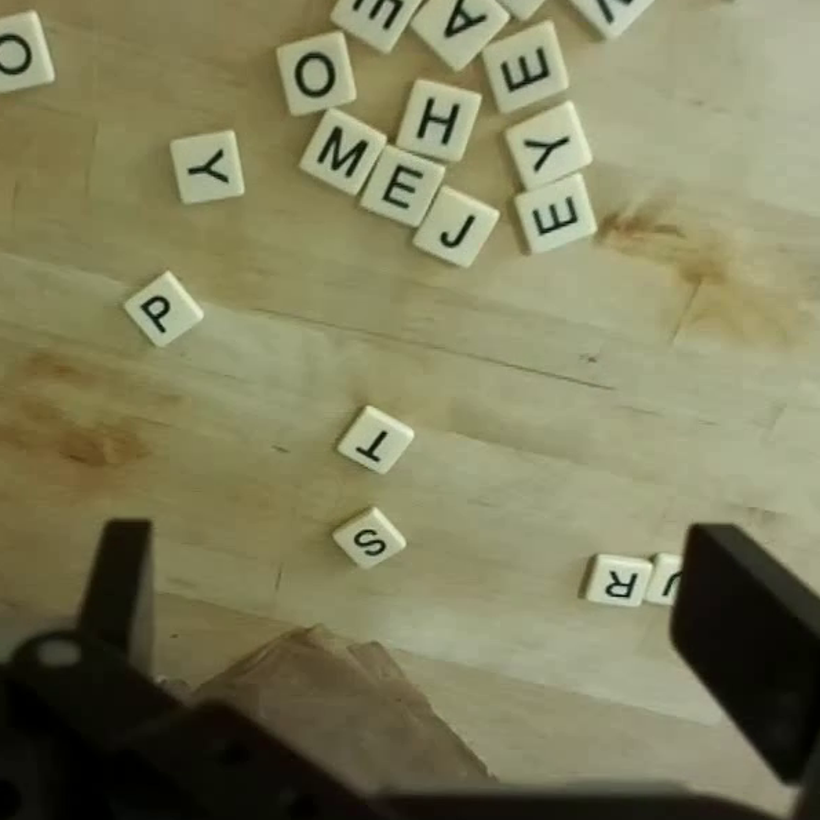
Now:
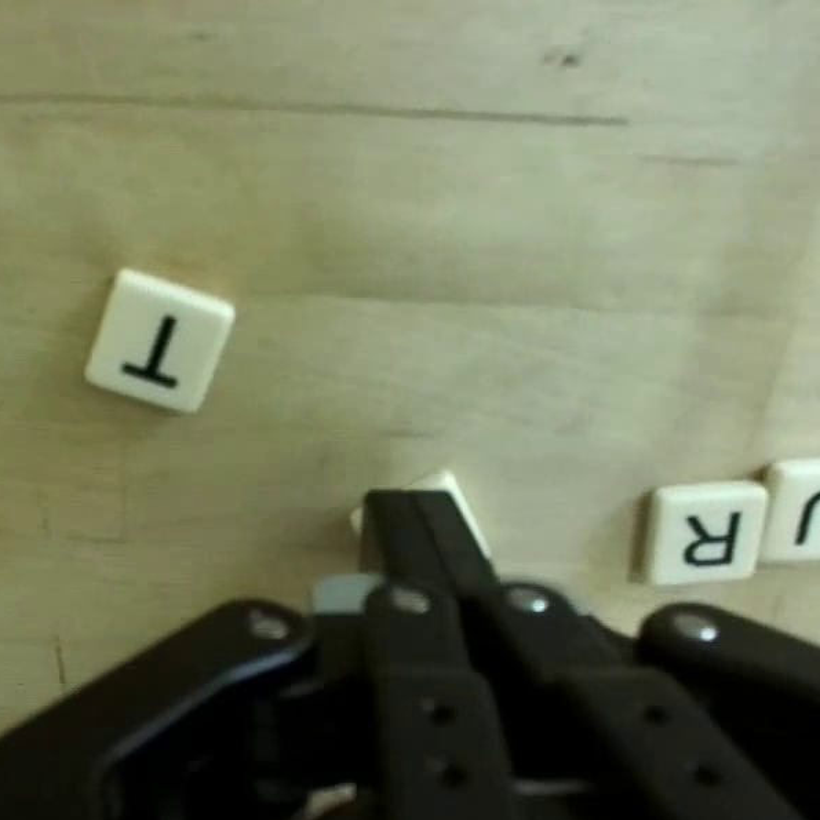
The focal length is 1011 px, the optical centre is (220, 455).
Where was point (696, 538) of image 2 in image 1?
[613, 582]
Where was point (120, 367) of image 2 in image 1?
[355, 448]
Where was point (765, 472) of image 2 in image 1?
[654, 557]
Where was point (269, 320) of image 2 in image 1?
[429, 440]
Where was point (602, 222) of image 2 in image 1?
[594, 428]
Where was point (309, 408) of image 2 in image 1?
[437, 481]
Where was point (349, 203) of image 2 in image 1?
[478, 397]
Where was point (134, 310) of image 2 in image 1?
[368, 424]
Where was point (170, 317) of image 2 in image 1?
[384, 431]
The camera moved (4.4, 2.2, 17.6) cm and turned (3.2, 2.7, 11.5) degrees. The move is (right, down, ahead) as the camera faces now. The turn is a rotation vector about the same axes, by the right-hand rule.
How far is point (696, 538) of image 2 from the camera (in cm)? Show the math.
In image 1: (613, 582)
Lens distortion: small
Corrected for the turn = (613, 582) rotated by (-3.2, -2.7, -11.5) degrees = (584, 561)
Parallax in x = 584 - 696 = -112 px
Pixels from centre = 584 - 220 = 364 px
Depth = (focal length · move right - pixels from centre · move ahead) / parallax = (1011 · 4.4 - 364 · 17.6) / (-112) = (4448.4 - 6406.4) / (-112) = -1958 / (-112) = 17.5 cm
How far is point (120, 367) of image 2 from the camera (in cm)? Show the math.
In image 1: (355, 448)
Lens distortion: small
Corrected for the turn = (355, 448) rotated by (-3.2, -2.7, -11.5) degrees = (309, 482)
Parallax in x = 309 - 120 = 189 px
Pixels from centre = 309 - 220 = 89 px
Depth = (focal length · move right - pixels from centre · move ahead) / parallax = (1011 · 4.4 - 89 · 17.6) / 189 = (4448.4 - 1566.4) / 189 = 2882 / 189 = 15.2 cm
